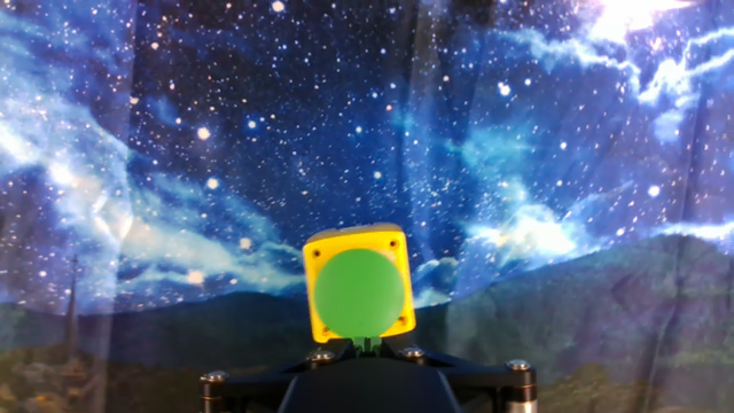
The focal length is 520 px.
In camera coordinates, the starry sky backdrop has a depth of 39 centimetres.
